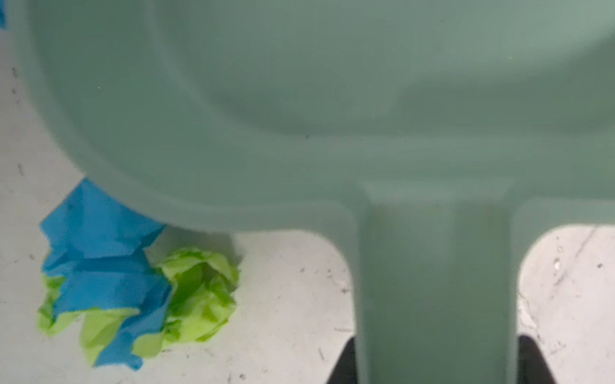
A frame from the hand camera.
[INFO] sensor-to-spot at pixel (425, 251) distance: 7.8 cm
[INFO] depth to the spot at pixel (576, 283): 12.8 cm
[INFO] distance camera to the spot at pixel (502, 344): 7.6 cm
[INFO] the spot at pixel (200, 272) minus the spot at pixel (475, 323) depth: 6.4 cm
